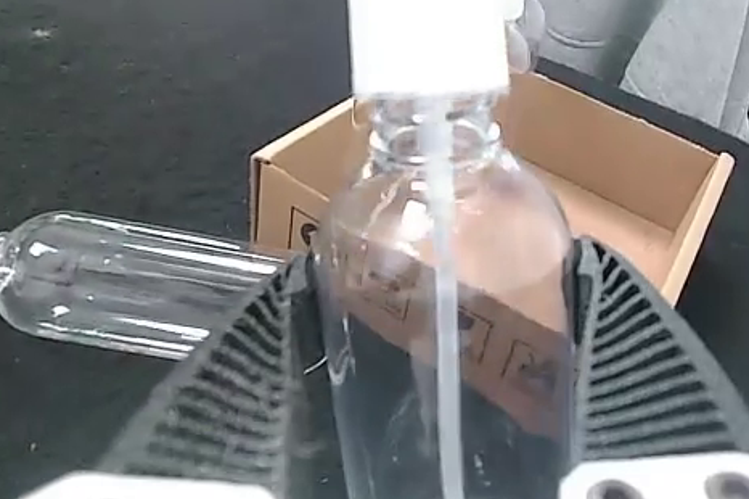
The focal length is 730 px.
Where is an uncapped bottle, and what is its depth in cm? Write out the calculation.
Location: (118, 280)
Edges: (103, 349), (125, 222)
Size in the image = sqrt((125 - 103)^2 + (349 - 222)^2) = 129 px
Physical size ≈ 4.1 cm
Distance from the camera = focal length * physical size / size in the image = 730 * 4.1 / 129 = 23.2 cm
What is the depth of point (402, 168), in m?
0.114
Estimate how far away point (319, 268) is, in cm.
12.0
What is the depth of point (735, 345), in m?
0.308
